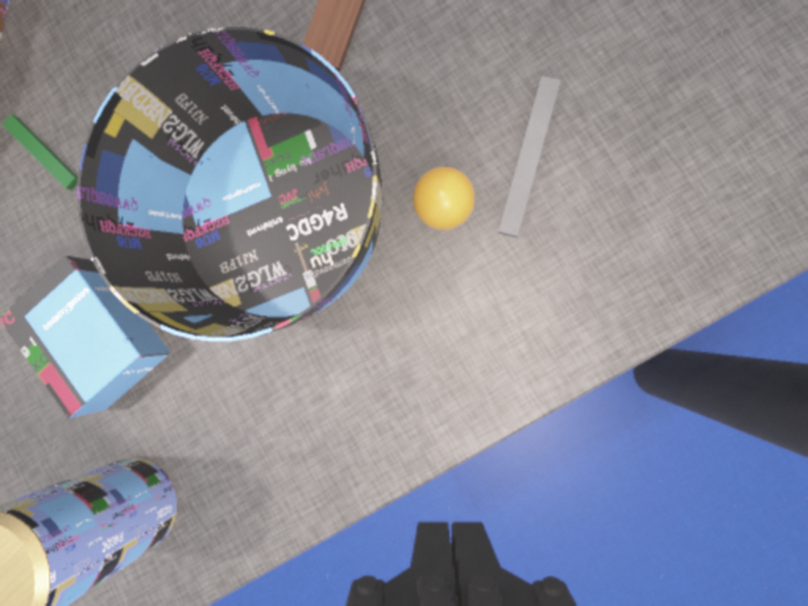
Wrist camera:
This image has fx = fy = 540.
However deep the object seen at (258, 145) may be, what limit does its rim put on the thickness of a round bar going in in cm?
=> 17.2
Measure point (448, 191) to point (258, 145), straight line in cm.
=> 15.0
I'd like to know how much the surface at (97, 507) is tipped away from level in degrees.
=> 90
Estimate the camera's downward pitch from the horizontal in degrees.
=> 81
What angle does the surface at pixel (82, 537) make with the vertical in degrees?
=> 0
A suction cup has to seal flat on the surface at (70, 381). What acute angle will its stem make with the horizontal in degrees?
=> 90
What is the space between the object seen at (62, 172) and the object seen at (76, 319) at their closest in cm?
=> 6.2
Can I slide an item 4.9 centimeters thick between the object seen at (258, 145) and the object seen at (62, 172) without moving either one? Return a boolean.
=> true
